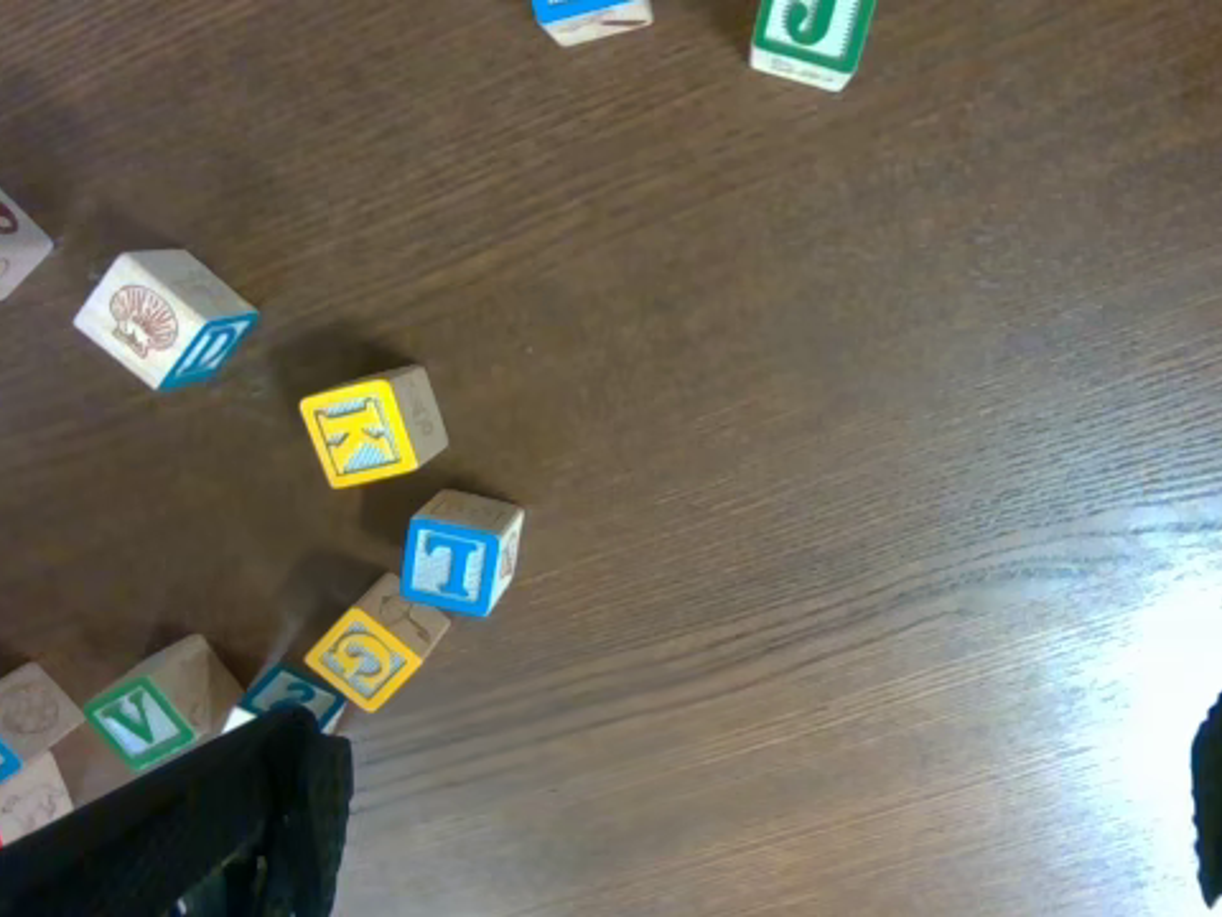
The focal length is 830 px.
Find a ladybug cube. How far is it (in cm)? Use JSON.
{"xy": [166, 317], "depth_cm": 25.1}
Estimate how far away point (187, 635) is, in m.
0.315
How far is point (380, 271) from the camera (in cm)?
27.9
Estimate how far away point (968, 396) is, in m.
0.288
